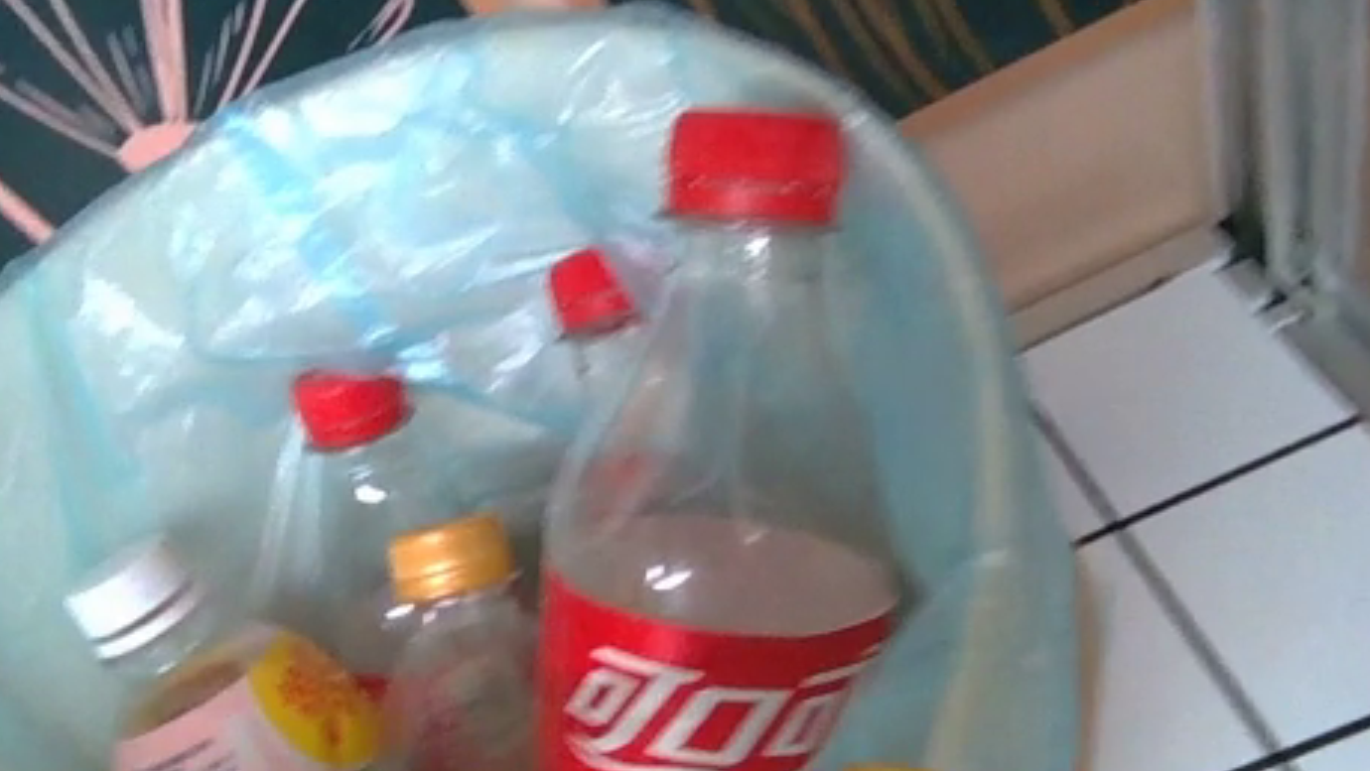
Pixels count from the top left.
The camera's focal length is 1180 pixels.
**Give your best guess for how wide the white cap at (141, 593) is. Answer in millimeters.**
Looks like 22 millimeters.

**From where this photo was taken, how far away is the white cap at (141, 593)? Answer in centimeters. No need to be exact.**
About 30 centimeters.

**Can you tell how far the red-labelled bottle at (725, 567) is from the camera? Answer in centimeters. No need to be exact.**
Around 20 centimeters.

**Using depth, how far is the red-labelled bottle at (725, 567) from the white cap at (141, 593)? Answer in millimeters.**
roughly 174 millimeters

